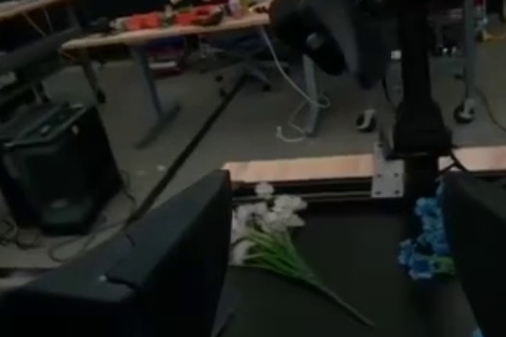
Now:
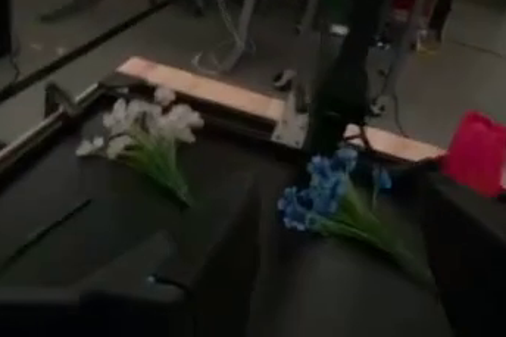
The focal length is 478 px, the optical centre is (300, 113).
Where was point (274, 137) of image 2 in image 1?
[374, 194]
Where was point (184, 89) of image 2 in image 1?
[278, 177]
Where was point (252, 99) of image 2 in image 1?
[341, 163]
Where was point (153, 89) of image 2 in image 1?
[253, 187]
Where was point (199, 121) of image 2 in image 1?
[301, 203]
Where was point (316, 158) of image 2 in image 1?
[421, 200]
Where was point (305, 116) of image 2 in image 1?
[396, 163]
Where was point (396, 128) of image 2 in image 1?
[493, 129]
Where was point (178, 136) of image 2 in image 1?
[288, 224]
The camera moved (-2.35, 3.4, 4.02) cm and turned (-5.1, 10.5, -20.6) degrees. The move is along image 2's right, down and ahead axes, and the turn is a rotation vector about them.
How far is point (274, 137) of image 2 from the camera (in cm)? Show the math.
Same point in image 1: (374, 194)
Lens distortion: small
Without the rotation = (374, 194) rotated by (5.1, -10.5, 20.6) degrees = (262, 156)
Shift in y = 156 - 137 = 19 px
Pixels from centre = 156 - 113 = 43 px
Depth = (focal length * move down - pixels from centre * move ahead) / shift = (478 * 3.4 - 43 * 4.02) / 19 = (1625.2 - 172.86) / 19 = 1452.34 / 19 = 76.4 cm
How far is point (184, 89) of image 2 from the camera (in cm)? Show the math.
Same point in image 1: (278, 177)
Lens distortion: small
Without the rotation = (278, 177) rotated by (5.1, -10.5, 20.6) degrees = (177, 108)
Shift in y = 108 - 89 = 19 px
Pixels from centre = 108 - 113 = -5 px
Depth = (focal length * move down - pixels from centre * move ahead) / shift = (478 * 3.4 - (-5) * 4.02) / 19 = (1625.2 - (-20.1)) / 19 = 1645.3 / 19 = 86.6 cm
